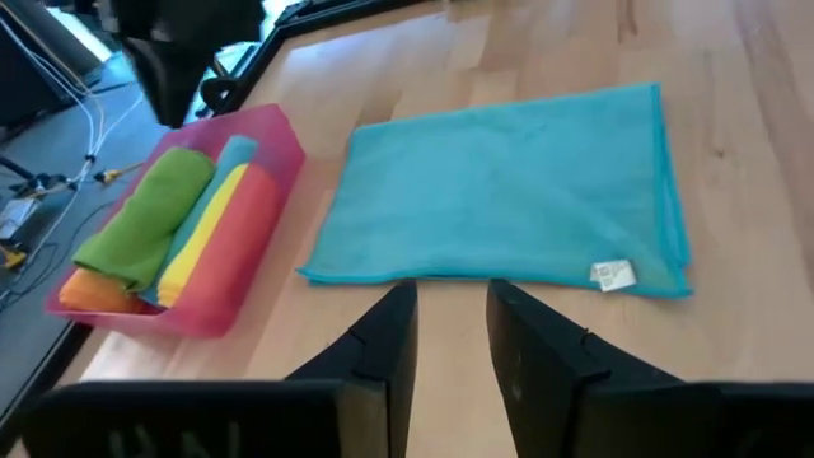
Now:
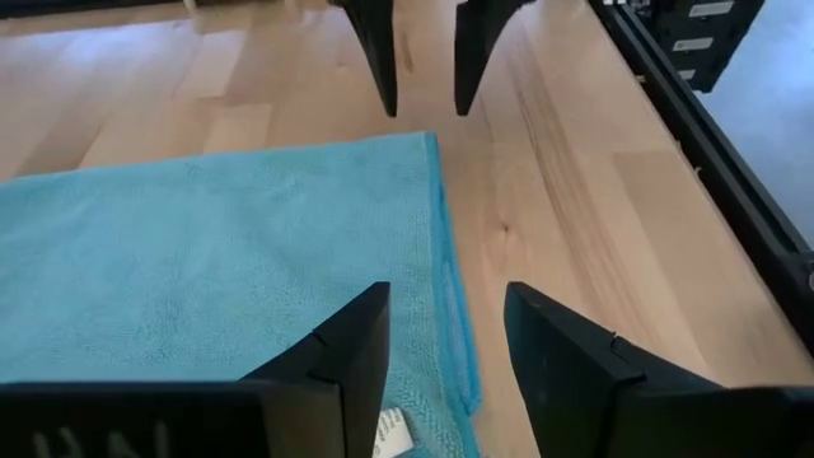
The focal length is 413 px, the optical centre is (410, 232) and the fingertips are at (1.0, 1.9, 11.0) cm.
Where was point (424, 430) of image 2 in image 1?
[644, 273]
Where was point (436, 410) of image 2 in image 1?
[654, 263]
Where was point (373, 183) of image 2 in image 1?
[603, 123]
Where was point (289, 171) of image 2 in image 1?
[536, 116]
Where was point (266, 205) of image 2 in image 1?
[522, 140]
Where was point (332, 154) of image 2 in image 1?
[568, 103]
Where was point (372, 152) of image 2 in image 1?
[601, 100]
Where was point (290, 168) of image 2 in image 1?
[537, 114]
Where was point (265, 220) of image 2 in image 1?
[521, 149]
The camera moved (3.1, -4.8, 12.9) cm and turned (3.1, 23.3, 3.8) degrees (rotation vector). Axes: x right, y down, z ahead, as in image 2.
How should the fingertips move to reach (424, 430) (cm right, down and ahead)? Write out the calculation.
In image 1: (644, 273)
Lens distortion: small
With the camera's turn undone = (644, 273) rotated by (-3.1, -23.3, -3.8) degrees = (458, 281)
Shift in y = 281 - 430 = -149 px
Pixels from centre = 281 - 232 = 49 px
Depth = (focal length × move down - pixels from centre × move ahead) / shift = (413 × (-4.8) - 49 × 12.9) / (-149) = (-1982.4 - 632.1) / (-149) = -2614.5 / (-149) = 17.5 cm
Right of the camera = (x - centre x) × depth / focal length = (424 - 410) × 17.5 / 413 = 0.6 cm
Down from the camera = (y - centre y) × depth / focal length = (430 - 232) × 17.5 / 413 = 8.4 cm
Offset = (right, down, depth) - fingertips = (0.6, 8.4, 17.5) - (1.0, 1.9, 11.0) = (-0.4, 6.5, 6.5) cm
Is that point where the fingertips would close? no
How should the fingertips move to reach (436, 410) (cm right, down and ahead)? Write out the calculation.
In image 1: (654, 263)
Lens distortion: small
With the camera's turn undone = (654, 263) rotated by (-3.1, -23.3, -3.8) degrees = (465, 271)
Shift in y = 271 - 410 = -139 px
Pixels from centre = 271 - 232 = 39 px
Depth = (focal length × move down - pixels from centre × move ahead) / shift = (413 × (-4.8) - 39 × 12.9) / (-139) = (-1982.4 - 503.1) / (-139) = -2485.5 / (-139) = 17.9 cm
Right of the camera = (x - centre x) × depth / focal length = (436 - 410) × 17.9 / 413 = 1.1 cm
Down from the camera = (y - centre y) × depth / focal length = (410 - 232) × 17.9 / 413 = 7.7 cm
Offset = (right, down, depth) - fingertips = (1.1, 7.7, 17.9) - (1.0, 1.9, 11.0) = (0.1, 5.8, 6.9) cm
Is that point where the fingertips would close? no
